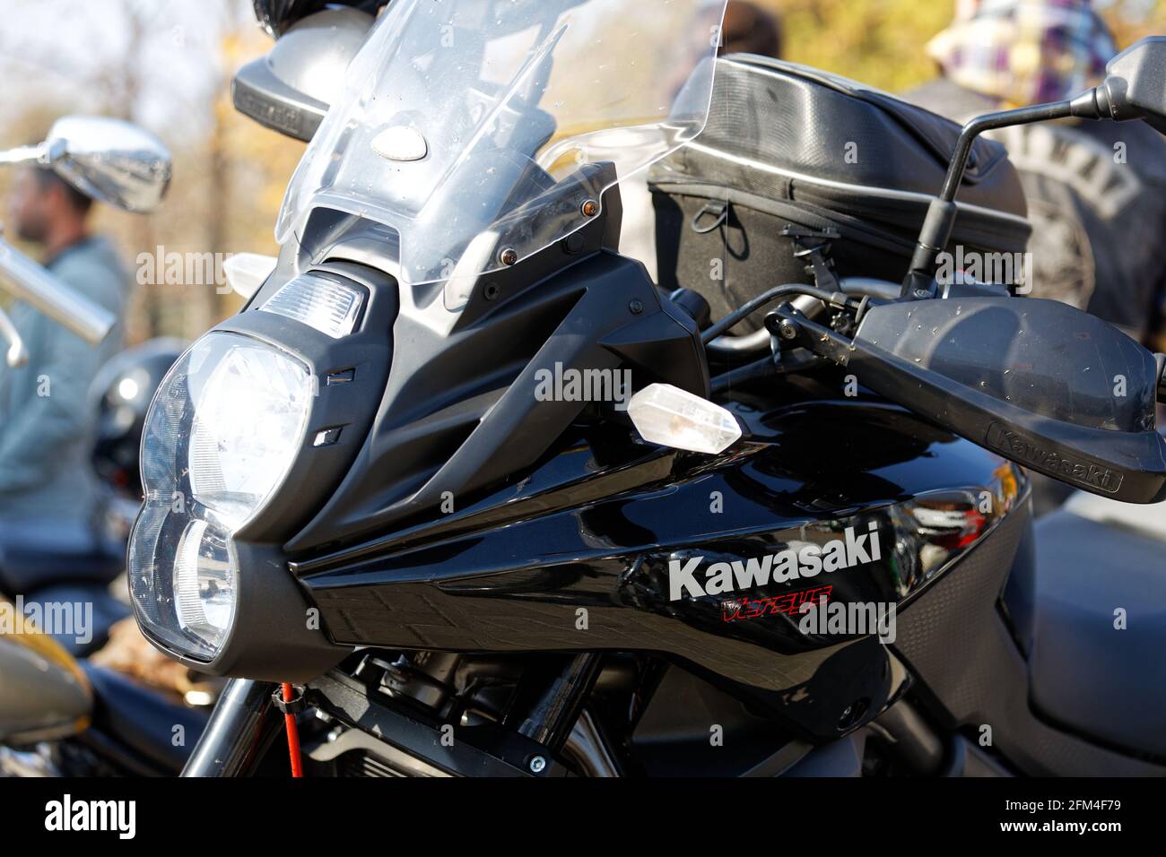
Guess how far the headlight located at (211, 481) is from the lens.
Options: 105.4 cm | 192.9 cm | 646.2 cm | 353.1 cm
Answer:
192.9 cm
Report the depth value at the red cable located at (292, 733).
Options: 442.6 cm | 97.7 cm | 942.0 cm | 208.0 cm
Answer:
208.0 cm
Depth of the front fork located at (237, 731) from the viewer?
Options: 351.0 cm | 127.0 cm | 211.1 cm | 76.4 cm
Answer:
211.1 cm
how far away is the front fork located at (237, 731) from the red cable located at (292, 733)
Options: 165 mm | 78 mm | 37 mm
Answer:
78 mm
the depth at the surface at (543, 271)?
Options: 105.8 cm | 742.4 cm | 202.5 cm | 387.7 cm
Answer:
202.5 cm
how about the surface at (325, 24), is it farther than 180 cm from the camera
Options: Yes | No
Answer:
Yes
